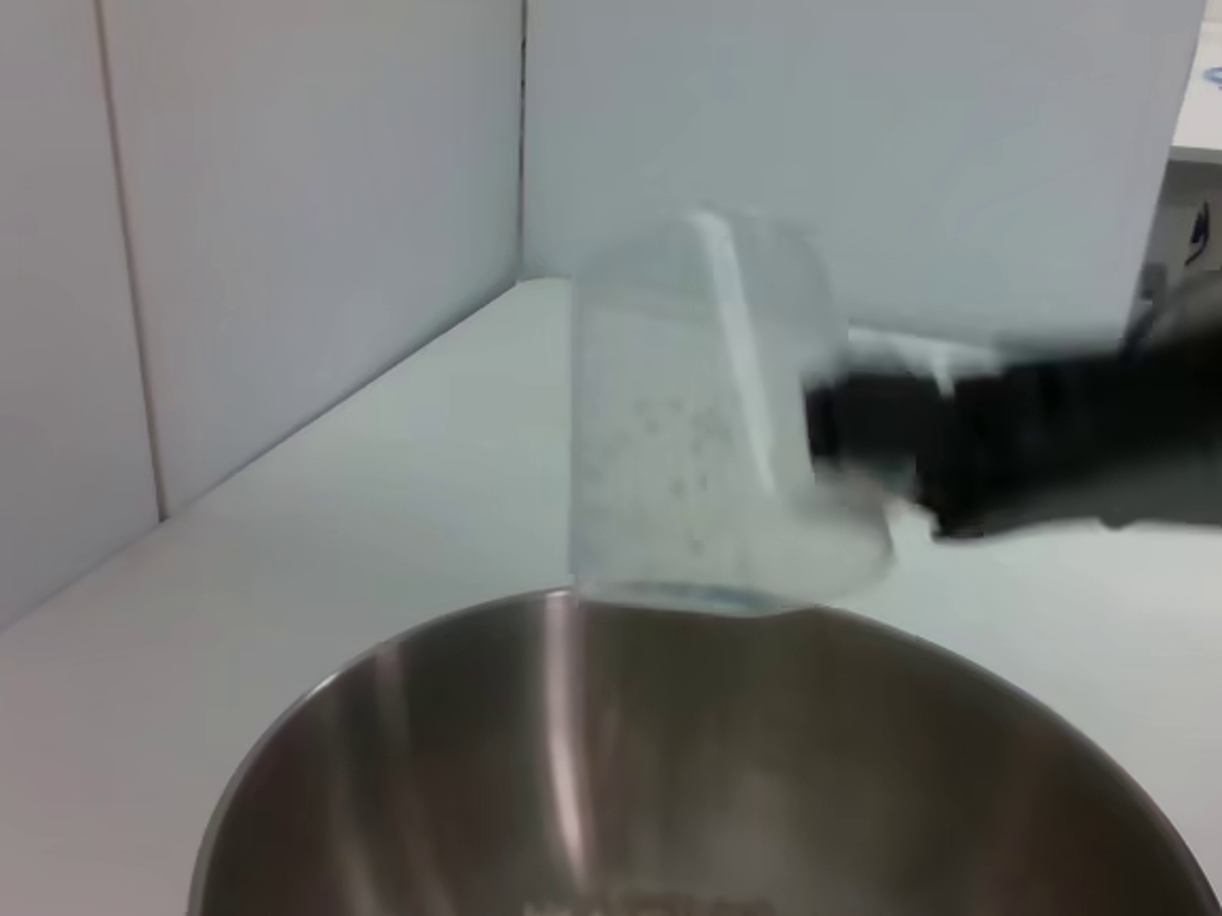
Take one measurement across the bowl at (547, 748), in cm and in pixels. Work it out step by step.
Physical size ≈ 22.1 cm
Edges: (228, 785), (1136, 785)
Size in pixels = 1136 - 228 = 908 px
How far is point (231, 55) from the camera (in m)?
0.554
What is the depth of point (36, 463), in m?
0.501
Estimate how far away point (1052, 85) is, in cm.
73.3
